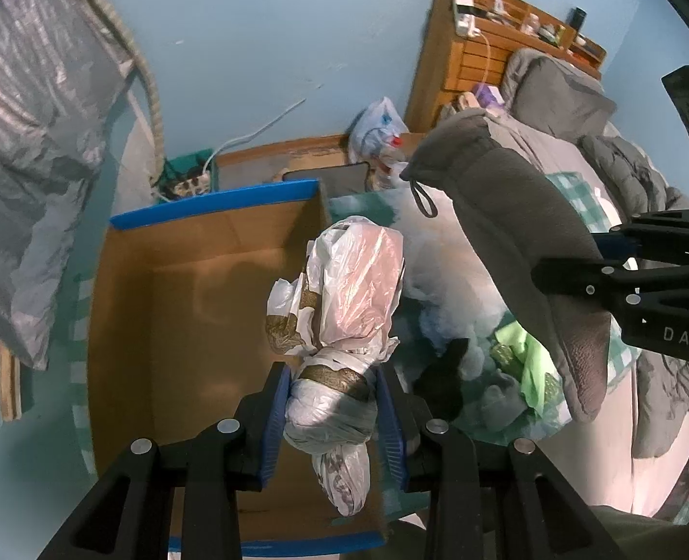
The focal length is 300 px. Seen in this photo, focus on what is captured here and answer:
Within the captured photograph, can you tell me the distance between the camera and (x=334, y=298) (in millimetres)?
105

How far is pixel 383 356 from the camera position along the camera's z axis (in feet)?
0.39

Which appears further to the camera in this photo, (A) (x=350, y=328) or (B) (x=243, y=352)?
(B) (x=243, y=352)

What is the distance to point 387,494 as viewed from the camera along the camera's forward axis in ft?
0.80

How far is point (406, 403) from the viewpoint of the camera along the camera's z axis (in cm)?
8.8

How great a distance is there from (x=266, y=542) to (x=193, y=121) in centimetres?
131.4

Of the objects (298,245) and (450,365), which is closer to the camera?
(450,365)

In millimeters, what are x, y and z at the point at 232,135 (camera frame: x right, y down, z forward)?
(-484, -642, 1131)

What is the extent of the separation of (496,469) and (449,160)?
0.491ft

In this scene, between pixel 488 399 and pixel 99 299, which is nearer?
pixel 99 299

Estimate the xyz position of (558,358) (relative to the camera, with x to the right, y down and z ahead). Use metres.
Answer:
(0.105, 0.036, 0.113)

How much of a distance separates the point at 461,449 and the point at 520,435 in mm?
308

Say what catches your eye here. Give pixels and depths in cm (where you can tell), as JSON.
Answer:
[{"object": "wooden headboard shelf", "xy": [488, 39]}, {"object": "silver curtain", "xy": [17, 160]}, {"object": "slipper", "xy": [517, 238], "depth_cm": 13.2}]

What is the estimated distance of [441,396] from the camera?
264 mm

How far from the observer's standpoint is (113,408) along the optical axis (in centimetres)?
18.5

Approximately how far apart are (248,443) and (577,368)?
0.472 ft

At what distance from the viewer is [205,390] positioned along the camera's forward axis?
10.57 inches

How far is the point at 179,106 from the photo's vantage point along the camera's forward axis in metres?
0.89
